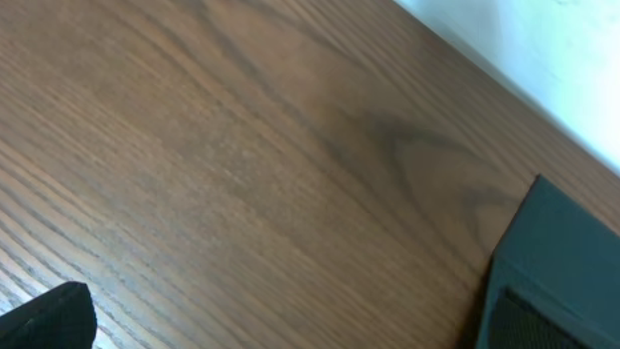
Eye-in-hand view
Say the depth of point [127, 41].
It's 0.311 m away.
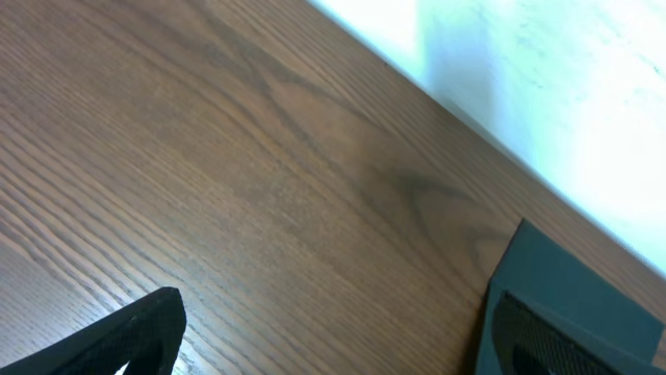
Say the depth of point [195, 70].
It's 0.331 m away.
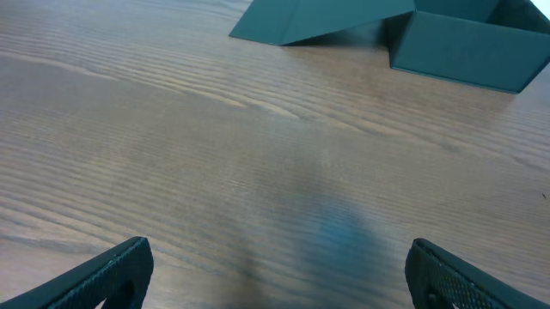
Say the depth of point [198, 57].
It's 0.371 m away.
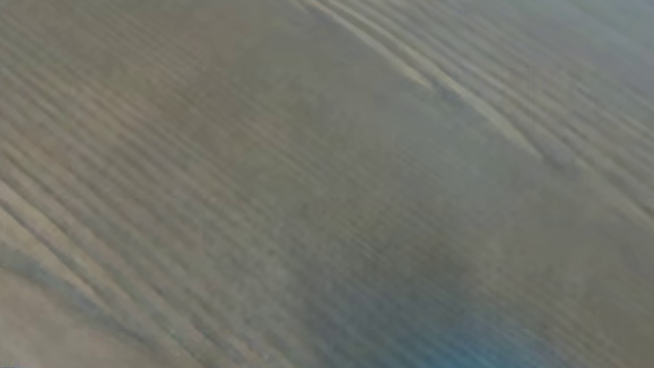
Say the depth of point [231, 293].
It's 0.234 m away.
